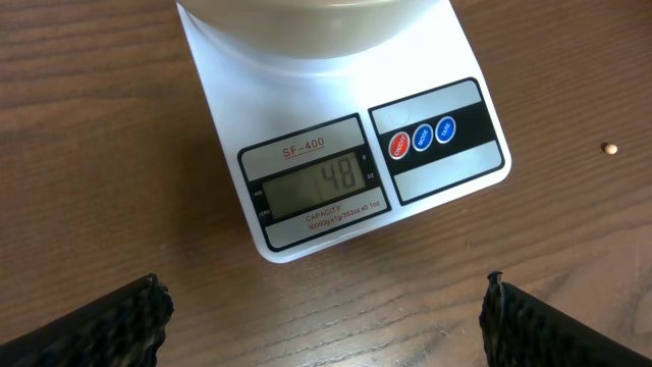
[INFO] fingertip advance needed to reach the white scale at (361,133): 98mm
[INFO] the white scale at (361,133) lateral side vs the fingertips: right
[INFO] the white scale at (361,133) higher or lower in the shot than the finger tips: higher
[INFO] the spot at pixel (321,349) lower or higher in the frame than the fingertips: lower
